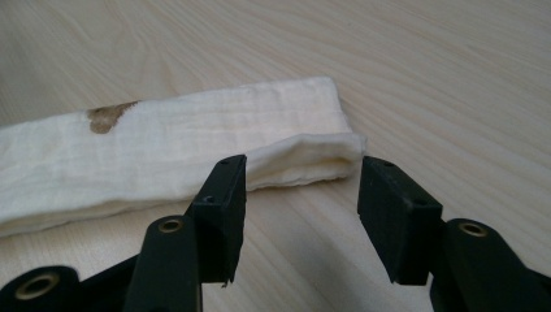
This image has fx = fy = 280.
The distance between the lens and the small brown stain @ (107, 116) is 155 mm.
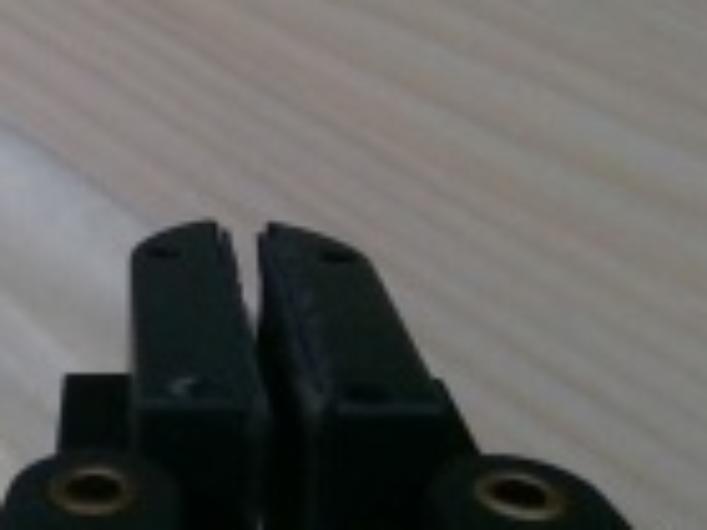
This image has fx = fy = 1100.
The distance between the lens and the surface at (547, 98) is 214 mm.
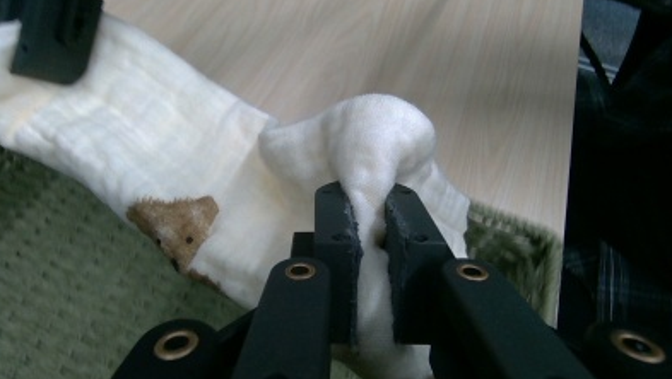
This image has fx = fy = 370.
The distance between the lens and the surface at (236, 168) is 134 mm.
